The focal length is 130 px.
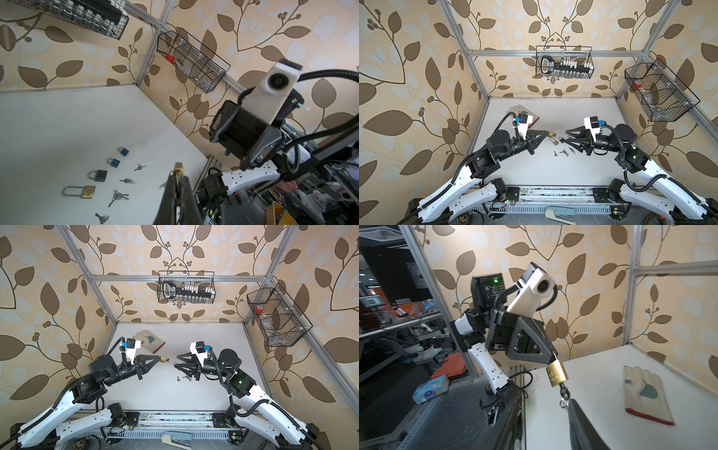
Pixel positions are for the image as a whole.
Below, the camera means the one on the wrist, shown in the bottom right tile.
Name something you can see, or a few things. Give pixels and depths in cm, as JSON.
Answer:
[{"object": "padlock", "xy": [557, 373], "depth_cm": 15.3}, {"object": "silver key", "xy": [564, 391], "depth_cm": 14.8}]

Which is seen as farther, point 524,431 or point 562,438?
point 524,431

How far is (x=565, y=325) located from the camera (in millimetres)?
783

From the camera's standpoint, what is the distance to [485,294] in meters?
0.239

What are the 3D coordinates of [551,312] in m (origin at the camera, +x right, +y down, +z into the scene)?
(0.053, -0.121, 0.739)

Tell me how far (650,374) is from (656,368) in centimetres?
8.0

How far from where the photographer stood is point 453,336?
18.91 inches

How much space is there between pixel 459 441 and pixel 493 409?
0.460 feet

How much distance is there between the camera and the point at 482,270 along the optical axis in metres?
0.609

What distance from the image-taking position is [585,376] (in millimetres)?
652

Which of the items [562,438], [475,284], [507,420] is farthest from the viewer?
[562,438]

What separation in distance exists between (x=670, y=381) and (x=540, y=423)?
0.584 m

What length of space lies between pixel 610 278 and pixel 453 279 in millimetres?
835

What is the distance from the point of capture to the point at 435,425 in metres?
0.548

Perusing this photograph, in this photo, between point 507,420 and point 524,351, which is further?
point 524,351

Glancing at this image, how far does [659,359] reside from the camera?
677mm

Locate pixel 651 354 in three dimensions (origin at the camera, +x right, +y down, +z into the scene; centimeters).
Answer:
(62.1, 11.0, 72.6)

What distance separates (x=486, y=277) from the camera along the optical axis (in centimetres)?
23.1
